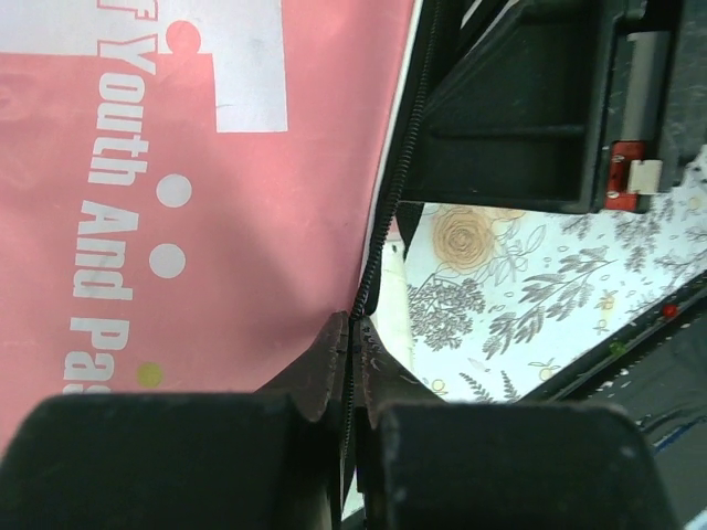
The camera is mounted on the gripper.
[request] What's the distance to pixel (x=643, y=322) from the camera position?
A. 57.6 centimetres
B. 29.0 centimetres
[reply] B. 29.0 centimetres
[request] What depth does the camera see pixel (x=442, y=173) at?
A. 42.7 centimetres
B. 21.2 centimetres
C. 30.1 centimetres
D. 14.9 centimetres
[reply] D. 14.9 centimetres
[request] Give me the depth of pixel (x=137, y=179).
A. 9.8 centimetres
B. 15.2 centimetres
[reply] B. 15.2 centimetres
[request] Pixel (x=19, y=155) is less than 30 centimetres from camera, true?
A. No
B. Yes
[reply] B. Yes
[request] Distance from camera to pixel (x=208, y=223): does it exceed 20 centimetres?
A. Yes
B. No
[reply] B. No
